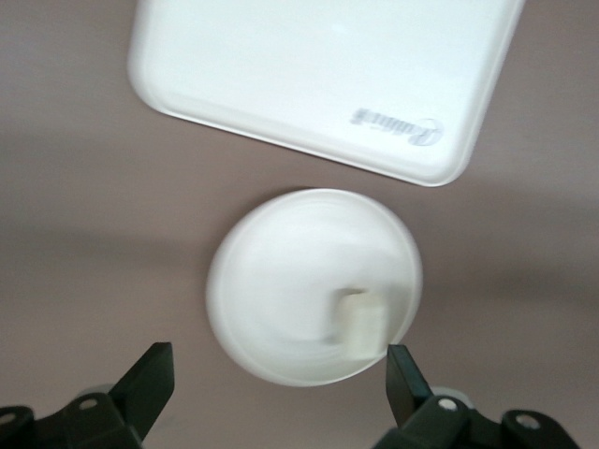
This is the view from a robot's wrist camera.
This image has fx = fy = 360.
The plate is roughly 22 cm across.
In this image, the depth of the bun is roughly 35 cm.
